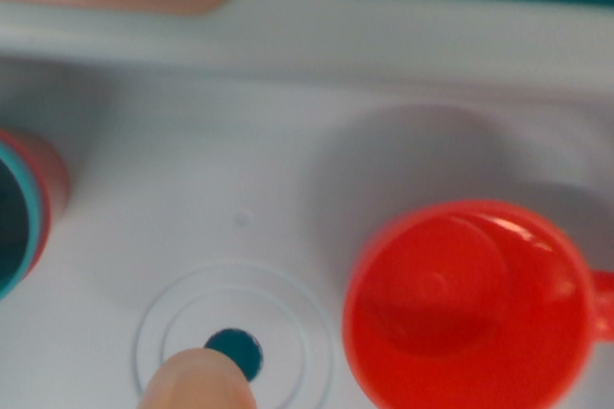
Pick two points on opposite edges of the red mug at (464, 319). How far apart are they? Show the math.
Physical size ≈ 5.8 cm
Endpoints: (370, 397), (566, 237)
Size in the image = √((566 − 370)² + (397 − 237)²) = 253 px
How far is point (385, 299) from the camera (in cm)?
24.8
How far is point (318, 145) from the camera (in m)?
0.245
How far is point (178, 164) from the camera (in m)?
0.247
